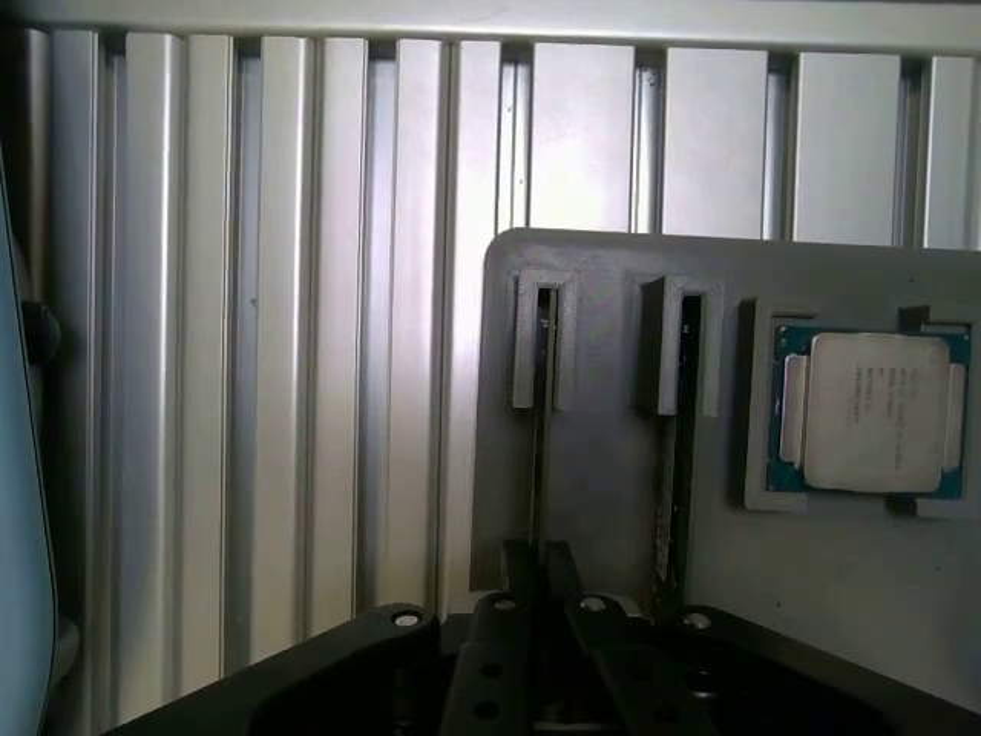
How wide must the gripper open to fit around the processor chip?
Approx. 3.9 cm.
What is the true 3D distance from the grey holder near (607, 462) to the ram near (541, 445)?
Approx. 2.0 cm.
